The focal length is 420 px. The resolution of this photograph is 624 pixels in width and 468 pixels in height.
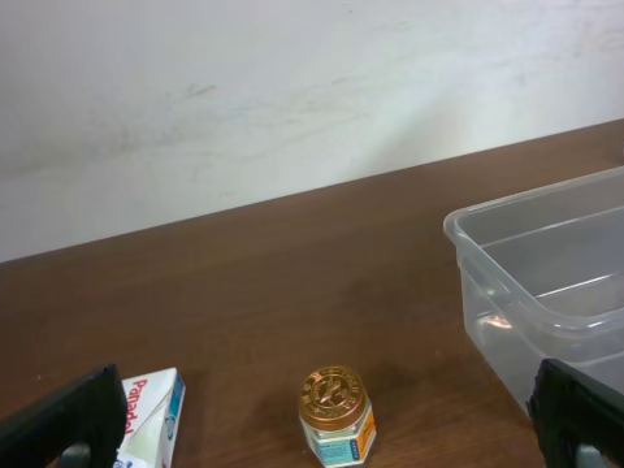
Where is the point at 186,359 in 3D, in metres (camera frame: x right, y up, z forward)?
(-0.107, -0.108, 0.367)

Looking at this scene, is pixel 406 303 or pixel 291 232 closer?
pixel 406 303

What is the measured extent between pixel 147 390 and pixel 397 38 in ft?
1.663

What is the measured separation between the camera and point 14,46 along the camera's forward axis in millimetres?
509

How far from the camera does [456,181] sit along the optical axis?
0.567 m

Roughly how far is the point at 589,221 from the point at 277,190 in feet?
1.371

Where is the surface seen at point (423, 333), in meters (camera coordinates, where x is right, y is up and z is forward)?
(0.090, -0.080, 0.336)

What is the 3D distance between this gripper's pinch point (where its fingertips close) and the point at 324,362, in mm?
246

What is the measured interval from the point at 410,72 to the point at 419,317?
375 mm

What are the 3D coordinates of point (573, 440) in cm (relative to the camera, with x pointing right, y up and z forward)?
(5.0, -4.0, 7.8)

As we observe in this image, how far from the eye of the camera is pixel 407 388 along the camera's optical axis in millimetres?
295

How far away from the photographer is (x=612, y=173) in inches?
11.79

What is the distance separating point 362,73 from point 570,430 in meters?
0.557

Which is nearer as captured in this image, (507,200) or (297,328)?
(507,200)

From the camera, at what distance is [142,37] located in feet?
1.710

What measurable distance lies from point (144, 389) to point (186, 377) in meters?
0.051

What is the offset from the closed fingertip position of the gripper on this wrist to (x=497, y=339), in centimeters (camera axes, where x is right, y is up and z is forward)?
(12.0, -3.7, 17.9)

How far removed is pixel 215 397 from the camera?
0.324 meters

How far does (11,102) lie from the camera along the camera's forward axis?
0.534m

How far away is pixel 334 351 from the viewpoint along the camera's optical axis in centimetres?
33.9

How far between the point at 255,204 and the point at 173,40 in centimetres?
23.7

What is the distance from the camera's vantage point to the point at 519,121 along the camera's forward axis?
63.3cm

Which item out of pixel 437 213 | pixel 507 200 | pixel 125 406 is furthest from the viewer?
pixel 437 213

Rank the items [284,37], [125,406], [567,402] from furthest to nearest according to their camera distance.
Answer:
[284,37] → [125,406] → [567,402]

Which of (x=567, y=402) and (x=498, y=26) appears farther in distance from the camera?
(x=498, y=26)

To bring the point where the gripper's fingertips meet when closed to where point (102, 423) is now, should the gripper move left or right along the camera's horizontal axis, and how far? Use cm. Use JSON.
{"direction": "left", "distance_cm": 4.7}

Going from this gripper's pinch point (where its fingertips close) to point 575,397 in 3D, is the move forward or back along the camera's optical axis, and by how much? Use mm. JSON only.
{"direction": "back", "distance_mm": 19}
